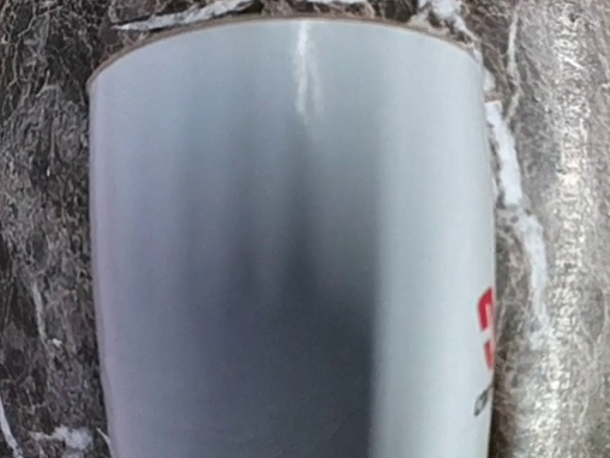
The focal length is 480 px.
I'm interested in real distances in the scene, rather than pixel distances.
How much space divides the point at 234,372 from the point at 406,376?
0.019 metres

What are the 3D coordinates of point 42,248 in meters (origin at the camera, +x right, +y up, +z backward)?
(-0.078, -0.006, -0.129)

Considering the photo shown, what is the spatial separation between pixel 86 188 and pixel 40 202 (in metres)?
0.019

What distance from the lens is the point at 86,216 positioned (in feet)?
0.410

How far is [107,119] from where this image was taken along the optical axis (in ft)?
0.202

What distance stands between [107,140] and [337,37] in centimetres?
3.4

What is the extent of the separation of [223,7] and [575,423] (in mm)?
136

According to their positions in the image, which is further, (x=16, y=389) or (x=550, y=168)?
(x=16, y=389)

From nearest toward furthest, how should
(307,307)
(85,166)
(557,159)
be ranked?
1. (307,307)
2. (557,159)
3. (85,166)

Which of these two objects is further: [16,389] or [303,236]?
[16,389]

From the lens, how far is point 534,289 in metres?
0.100

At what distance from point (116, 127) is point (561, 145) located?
0.301 feet

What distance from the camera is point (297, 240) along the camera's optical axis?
0.168 feet

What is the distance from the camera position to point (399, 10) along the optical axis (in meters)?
0.105

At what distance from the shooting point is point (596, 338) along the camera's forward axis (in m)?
0.097

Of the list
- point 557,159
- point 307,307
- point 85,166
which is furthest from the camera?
point 85,166

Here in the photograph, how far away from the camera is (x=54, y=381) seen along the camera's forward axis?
130mm

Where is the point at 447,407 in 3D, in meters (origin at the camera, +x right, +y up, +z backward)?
(0.018, -0.022, -0.056)

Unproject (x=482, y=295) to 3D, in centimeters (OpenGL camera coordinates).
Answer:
(2.4, -0.9, -6.1)

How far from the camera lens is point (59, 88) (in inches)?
4.99

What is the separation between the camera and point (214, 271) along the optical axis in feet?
0.174

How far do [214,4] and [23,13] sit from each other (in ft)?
0.239

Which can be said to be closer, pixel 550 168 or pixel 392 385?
pixel 392 385
